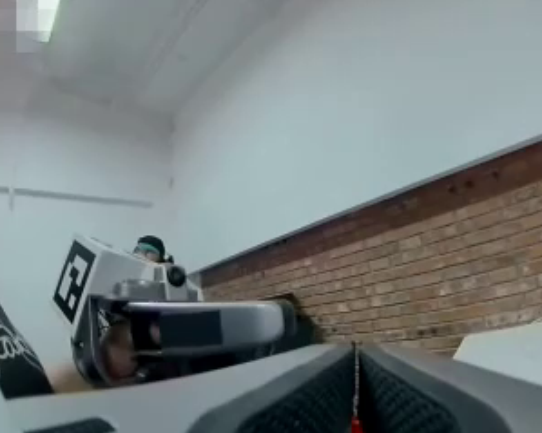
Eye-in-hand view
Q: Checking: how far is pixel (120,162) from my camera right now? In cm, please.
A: 271.2 cm.
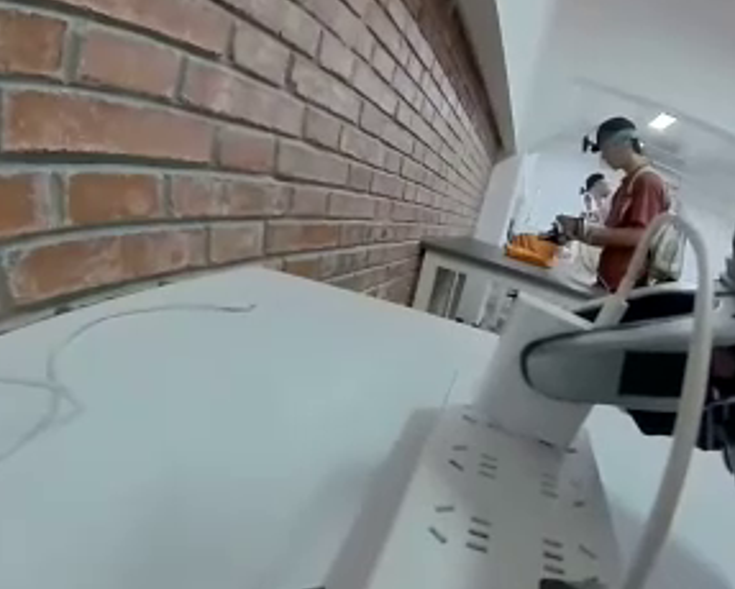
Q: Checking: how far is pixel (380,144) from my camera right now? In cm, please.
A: 89.4 cm.
